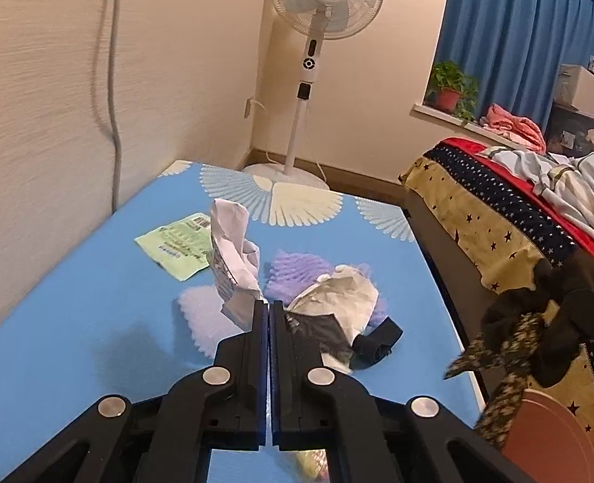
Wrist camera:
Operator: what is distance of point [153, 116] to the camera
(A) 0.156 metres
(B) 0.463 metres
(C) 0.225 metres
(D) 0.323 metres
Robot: B
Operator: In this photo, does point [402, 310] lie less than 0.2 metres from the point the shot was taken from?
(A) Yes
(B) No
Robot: B
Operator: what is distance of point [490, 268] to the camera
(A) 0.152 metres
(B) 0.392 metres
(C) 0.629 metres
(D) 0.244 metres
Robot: C
